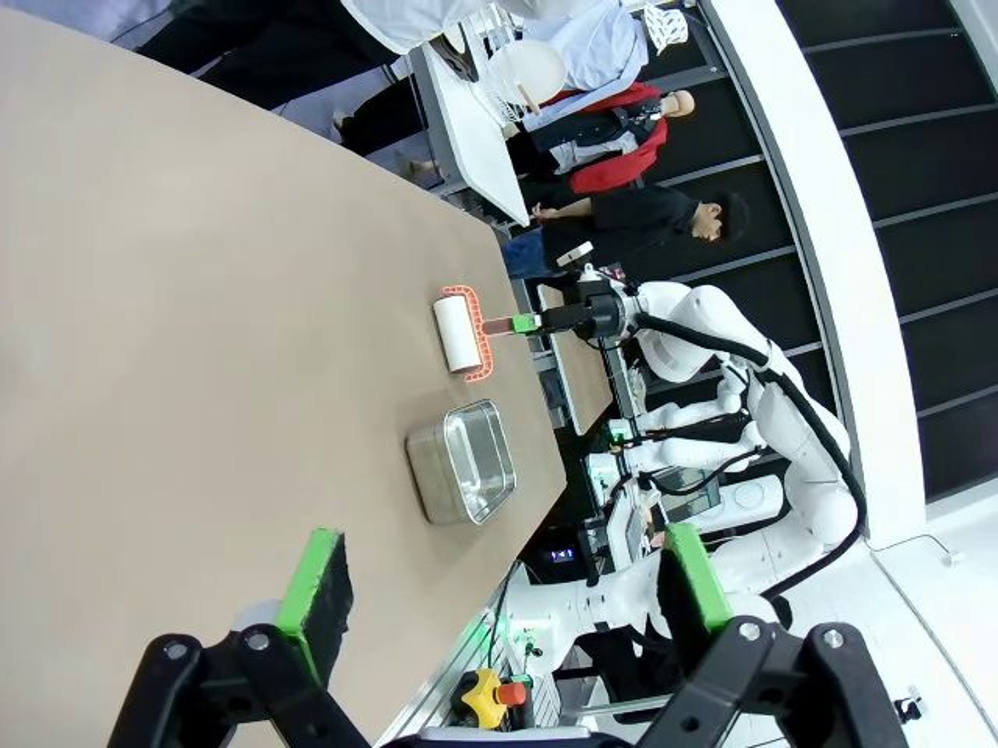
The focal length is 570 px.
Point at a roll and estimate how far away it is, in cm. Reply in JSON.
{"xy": [452, 312], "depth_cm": 75.9}
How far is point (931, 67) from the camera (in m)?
3.139
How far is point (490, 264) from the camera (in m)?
1.108
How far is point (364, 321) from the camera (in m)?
0.593
